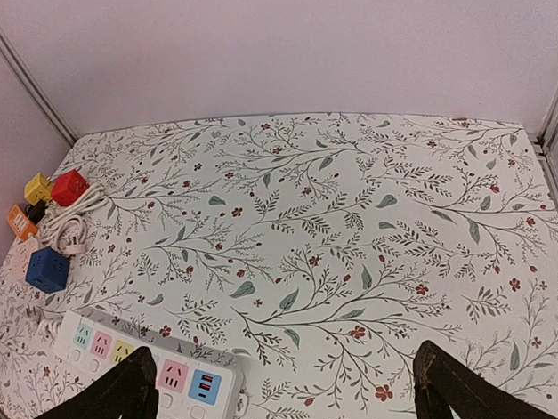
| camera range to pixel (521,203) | 344 millimeters |
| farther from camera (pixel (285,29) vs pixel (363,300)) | pixel (285,29) |
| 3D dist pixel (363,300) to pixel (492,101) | 412 millimeters |
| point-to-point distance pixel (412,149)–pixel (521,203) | 193 millimeters |
